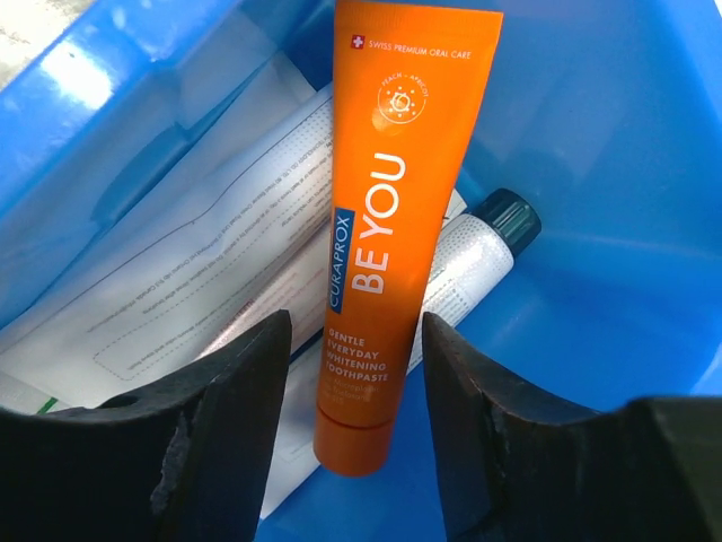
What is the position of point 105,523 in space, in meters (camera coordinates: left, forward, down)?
(0.032, 0.053, 0.031)

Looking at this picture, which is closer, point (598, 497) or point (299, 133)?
point (598, 497)

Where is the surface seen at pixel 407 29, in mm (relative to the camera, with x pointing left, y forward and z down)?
(-9, 98, -53)

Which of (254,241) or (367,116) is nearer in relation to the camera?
(367,116)

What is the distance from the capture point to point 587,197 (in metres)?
0.14

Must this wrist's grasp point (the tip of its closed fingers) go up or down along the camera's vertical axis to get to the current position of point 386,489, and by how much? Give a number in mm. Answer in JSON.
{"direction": "down", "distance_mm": 57}

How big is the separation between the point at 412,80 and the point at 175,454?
0.291 ft

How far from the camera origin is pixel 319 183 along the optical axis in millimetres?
138

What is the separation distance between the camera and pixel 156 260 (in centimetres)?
11.9

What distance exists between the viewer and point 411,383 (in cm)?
17.5

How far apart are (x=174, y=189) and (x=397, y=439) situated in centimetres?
11.4

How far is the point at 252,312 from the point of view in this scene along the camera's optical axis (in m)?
0.15

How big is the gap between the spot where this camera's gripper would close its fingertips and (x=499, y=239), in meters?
0.07

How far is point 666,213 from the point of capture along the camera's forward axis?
125mm

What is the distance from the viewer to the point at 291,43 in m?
0.14

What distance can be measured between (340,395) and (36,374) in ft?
0.27

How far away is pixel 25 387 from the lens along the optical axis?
4.48 inches

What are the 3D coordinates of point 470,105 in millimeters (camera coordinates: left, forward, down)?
(-25, 107, -39)

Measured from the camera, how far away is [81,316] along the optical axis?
0.11 meters

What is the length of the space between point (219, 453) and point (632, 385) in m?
0.10

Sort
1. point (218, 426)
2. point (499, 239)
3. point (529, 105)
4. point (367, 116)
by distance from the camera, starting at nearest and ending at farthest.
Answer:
point (218, 426)
point (367, 116)
point (529, 105)
point (499, 239)

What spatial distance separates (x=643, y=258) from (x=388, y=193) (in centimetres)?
8.6

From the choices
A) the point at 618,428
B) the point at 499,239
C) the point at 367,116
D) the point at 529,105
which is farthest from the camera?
the point at 499,239

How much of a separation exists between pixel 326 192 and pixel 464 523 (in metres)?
0.10

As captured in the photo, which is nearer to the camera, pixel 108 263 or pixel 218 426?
pixel 218 426

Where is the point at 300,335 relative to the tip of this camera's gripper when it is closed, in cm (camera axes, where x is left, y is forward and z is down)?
(1.9, 1.1, 0.6)

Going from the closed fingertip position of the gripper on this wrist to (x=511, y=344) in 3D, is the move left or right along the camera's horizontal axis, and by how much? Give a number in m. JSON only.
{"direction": "right", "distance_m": 0.056}
